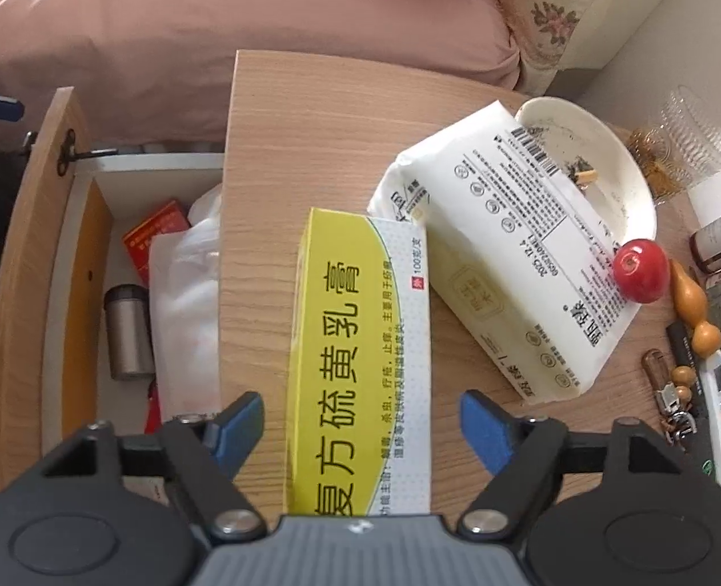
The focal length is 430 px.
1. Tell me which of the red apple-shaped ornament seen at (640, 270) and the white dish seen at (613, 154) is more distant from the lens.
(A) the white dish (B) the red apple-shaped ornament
A
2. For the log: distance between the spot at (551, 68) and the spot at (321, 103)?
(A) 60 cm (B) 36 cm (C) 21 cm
B
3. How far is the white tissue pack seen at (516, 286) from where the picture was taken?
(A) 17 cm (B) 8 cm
A
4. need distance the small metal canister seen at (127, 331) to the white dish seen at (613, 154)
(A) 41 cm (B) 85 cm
A
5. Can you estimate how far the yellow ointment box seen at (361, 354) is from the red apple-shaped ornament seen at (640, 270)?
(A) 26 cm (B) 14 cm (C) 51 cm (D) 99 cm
B
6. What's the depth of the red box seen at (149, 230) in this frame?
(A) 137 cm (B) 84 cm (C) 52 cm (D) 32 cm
D
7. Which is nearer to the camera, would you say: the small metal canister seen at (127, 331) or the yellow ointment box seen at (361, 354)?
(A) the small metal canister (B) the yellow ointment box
B
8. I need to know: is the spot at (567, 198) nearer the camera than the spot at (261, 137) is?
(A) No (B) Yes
B
